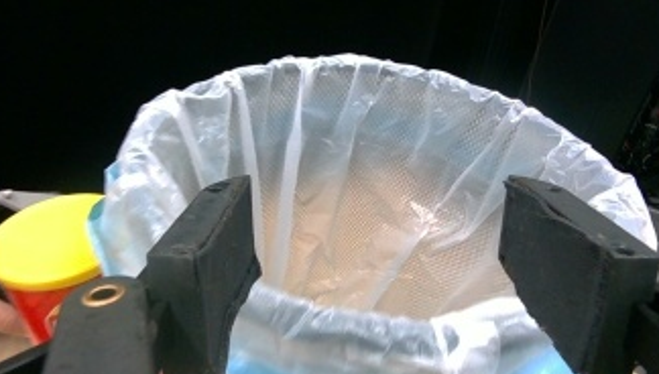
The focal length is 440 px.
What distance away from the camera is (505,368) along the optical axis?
5.28 inches

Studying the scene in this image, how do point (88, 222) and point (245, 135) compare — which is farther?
point (245, 135)

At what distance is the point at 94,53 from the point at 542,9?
1256mm

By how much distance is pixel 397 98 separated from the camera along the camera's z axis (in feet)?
1.021

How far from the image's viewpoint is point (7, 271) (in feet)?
0.711

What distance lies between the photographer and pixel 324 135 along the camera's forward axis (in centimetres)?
32.4

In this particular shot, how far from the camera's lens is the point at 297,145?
0.315 metres

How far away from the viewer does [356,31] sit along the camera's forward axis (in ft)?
4.135

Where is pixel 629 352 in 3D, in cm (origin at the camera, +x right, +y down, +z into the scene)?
(4.8, 2.6, 6.9)

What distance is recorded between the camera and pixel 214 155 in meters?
0.265

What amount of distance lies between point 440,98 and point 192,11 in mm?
855

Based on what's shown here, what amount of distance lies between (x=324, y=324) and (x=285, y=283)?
226 mm

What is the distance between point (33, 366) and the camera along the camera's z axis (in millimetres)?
62

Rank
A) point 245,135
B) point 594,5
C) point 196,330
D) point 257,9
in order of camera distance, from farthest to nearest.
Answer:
point 594,5
point 257,9
point 245,135
point 196,330

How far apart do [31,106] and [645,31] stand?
1.629m

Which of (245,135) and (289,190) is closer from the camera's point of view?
(245,135)

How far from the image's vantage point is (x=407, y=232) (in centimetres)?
34.3

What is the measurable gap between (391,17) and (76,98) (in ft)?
2.853

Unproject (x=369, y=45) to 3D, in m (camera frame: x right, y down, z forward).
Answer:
(0.119, -0.424, 1.312)

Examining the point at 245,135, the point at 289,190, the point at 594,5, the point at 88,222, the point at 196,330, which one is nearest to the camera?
the point at 196,330

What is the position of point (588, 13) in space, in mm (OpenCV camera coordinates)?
(781, -524, 1293)
